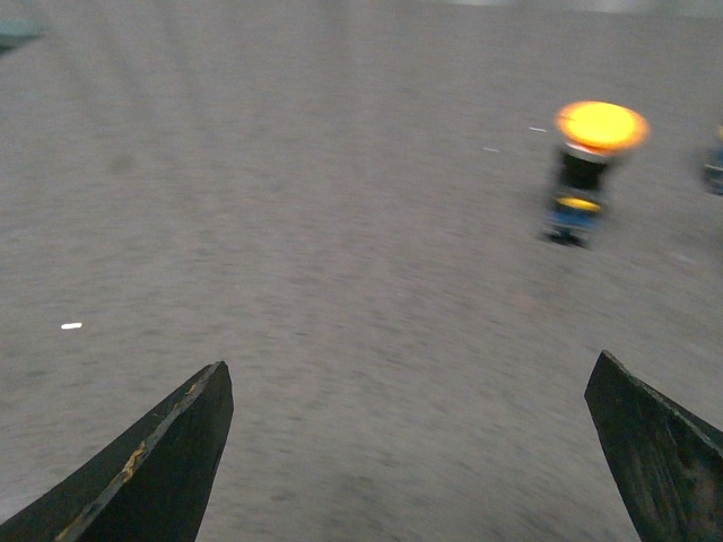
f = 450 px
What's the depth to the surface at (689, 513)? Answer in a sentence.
From where the picture was taken, the surface at (689, 513) is about 73mm away.
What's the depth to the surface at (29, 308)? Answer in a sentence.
From where the picture was taken, the surface at (29, 308) is about 277mm away.
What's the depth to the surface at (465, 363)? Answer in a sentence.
From where the picture was taken, the surface at (465, 363) is about 241mm away.
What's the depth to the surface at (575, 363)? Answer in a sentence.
From where the picture was taken, the surface at (575, 363) is about 238mm away.
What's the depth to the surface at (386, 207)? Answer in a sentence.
From where the picture was taken, the surface at (386, 207) is about 347mm away.
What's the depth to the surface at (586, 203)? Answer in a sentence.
From where the picture was taken, the surface at (586, 203) is about 282mm away.
